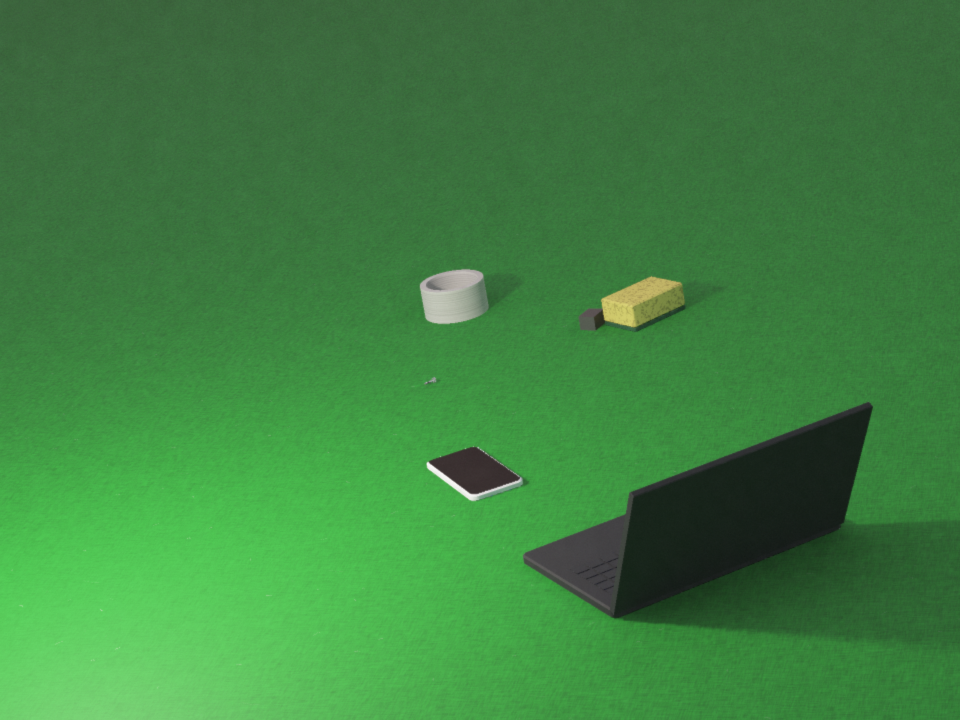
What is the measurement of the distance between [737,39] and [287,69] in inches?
38.38

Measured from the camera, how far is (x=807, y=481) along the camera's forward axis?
278.8 centimetres

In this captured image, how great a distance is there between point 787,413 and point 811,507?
16.07 inches

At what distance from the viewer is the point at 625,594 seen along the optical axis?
9.024 feet

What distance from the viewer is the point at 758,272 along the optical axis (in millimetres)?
3732

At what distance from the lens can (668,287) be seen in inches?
142.37

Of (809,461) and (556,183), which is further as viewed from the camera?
(556,183)

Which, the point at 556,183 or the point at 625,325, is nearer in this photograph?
the point at 625,325

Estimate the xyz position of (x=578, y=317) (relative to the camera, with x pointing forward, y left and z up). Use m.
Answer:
(3.624, -0.137, 0.059)

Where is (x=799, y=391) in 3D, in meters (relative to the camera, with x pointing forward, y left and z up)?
(3.285, -0.402, -0.040)

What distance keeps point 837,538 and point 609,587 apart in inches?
10.34

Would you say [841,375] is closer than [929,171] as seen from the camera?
Yes

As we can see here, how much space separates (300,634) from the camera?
9.398ft

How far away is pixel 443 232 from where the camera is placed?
4.162 metres

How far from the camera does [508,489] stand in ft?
10.305

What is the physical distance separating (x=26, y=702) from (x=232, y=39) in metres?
3.131

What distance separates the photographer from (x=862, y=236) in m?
3.804
